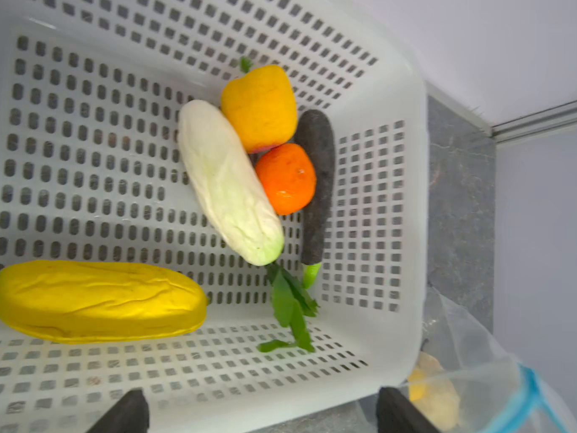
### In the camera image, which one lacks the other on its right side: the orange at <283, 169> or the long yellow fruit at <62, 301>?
The orange

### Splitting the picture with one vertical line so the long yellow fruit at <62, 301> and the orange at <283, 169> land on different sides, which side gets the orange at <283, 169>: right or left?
Right

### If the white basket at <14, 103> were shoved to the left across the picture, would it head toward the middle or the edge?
The edge

